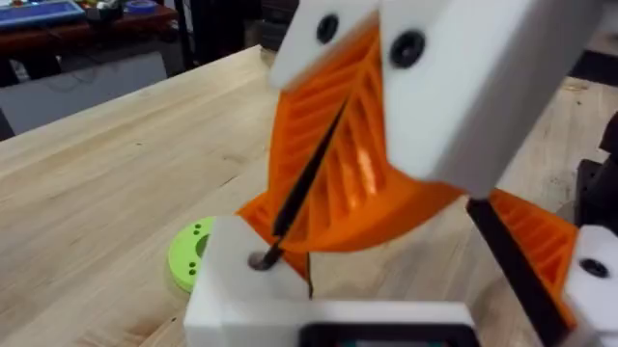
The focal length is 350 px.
Guess how far the surface at (108, 64) is from the lens. Measure in centimeters. Digits only.
142.0
Give a pixel on a white holder, and its distance along the optical axis in centimeters. Answer "None" if you can't see it.
(241, 288), 10.8 centimetres
